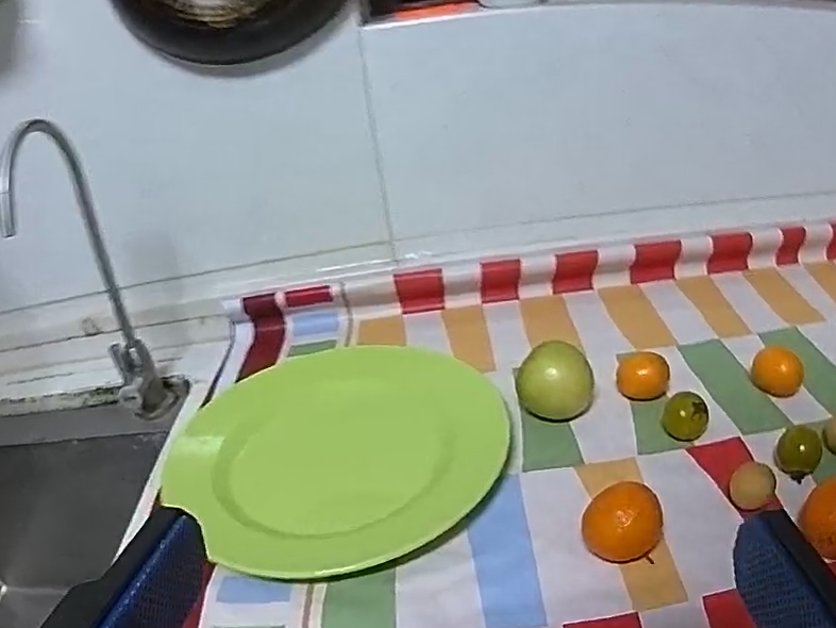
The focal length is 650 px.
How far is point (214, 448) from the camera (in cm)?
40.4
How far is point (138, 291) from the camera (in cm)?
55.9
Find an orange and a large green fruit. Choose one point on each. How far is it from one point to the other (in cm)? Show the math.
Orange: pixel (621, 519), depth ≈ 29.5 cm
Large green fruit: pixel (556, 380), depth ≈ 39.6 cm
Offset across the image ≈ 6.2 cm
Depth offset = 39.6 − 29.5 = 10.1 cm
Distance = √(offset across the image² + depth offset²) = √(6.2² + 10.1²) = 11.9 cm
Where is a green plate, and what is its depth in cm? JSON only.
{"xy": [331, 462], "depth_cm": 39.6}
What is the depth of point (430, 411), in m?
0.426
